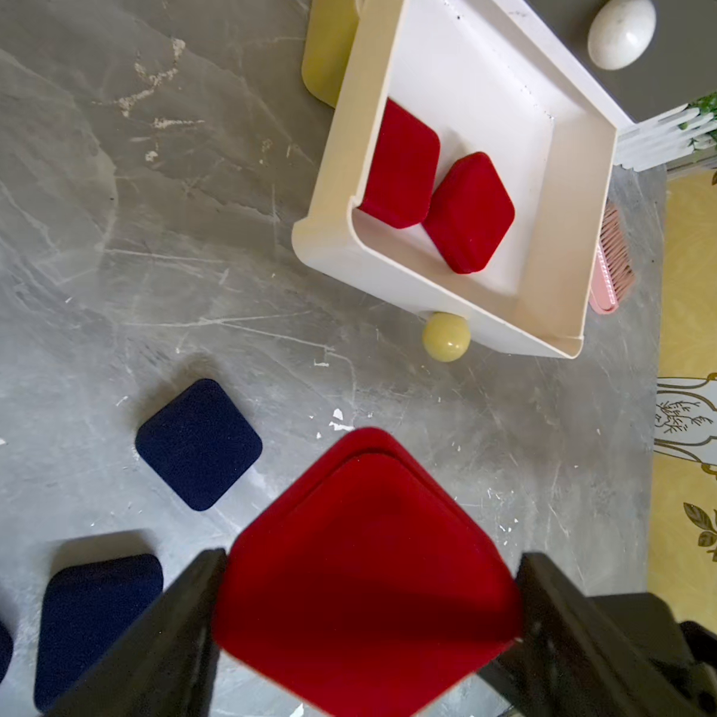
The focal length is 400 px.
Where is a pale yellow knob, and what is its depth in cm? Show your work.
Location: (447, 330)
Endpoints: (423, 333), (469, 342)
Span in pixels = √((469 - 423)² + (342 - 333)²) = 47 px
True span ≈ 2.7 cm
Depth = focal length · true span / span in pixels = 400 · 2.7 / 47 = 23.0 cm
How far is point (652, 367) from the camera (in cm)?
64.2
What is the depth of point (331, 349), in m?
0.31
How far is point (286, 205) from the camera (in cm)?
28.7
